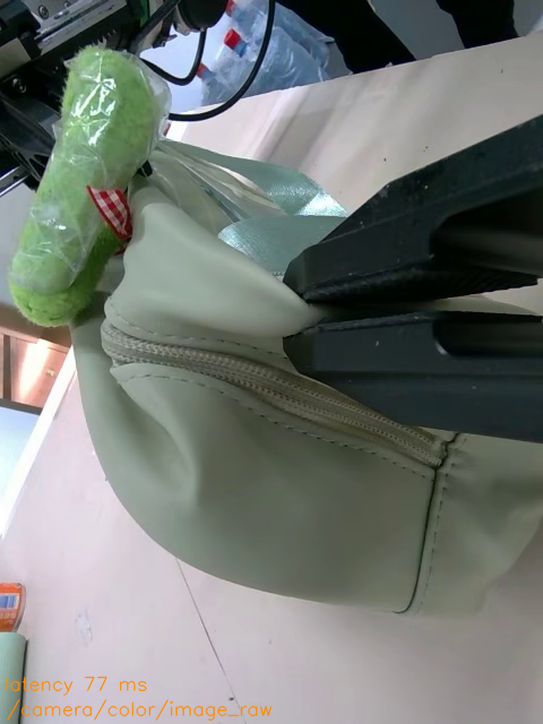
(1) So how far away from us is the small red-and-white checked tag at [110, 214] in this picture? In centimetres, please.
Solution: 10.7 centimetres
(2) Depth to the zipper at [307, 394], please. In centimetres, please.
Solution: 10.1 centimetres
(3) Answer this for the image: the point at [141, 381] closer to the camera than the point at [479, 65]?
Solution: yep
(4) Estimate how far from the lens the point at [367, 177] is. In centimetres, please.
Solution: 28.9 centimetres
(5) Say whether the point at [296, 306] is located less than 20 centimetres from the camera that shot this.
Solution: yep
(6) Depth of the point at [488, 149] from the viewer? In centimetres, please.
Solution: 5.5 centimetres
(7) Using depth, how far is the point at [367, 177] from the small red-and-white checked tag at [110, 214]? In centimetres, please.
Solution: 22.5 centimetres
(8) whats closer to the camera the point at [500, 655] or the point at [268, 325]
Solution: the point at [268, 325]
